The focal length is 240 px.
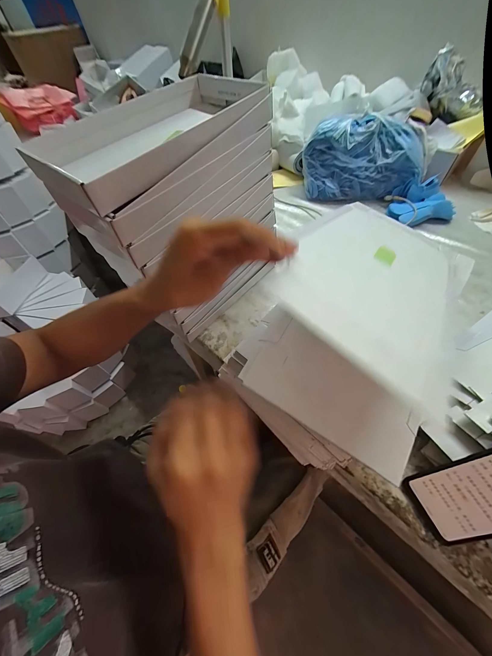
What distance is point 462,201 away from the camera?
703 millimetres

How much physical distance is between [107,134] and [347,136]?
24.67 inches

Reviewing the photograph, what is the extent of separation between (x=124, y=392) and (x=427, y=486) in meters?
1.174

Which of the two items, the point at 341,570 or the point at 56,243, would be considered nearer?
the point at 341,570

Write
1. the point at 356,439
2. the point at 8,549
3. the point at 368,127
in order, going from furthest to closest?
the point at 368,127 > the point at 356,439 > the point at 8,549

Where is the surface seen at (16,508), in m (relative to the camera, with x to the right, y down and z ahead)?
(-0.185, 0.146, 0.189)

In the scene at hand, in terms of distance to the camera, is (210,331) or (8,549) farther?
(210,331)

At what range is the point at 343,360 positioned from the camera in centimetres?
29.8

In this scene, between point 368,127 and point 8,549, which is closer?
point 8,549

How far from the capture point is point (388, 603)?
74.3 cm

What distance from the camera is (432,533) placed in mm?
309

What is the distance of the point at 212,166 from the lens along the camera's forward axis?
12.27 inches

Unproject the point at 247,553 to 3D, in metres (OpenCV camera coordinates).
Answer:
(0.000, 0.379, 0.400)

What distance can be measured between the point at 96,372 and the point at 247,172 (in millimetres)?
1031

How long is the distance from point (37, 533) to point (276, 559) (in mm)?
398

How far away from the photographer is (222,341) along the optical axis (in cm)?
49.1

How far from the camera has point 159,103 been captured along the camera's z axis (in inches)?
14.22

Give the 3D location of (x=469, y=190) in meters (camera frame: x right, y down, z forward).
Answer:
(0.686, -0.421, 0.735)

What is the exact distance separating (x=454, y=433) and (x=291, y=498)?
0.974ft

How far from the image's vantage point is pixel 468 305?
0.502 meters

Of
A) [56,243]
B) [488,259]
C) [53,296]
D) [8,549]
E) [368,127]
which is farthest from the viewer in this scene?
[56,243]

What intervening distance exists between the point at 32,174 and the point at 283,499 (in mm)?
1565

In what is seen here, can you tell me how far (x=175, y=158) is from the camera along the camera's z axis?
0.849ft
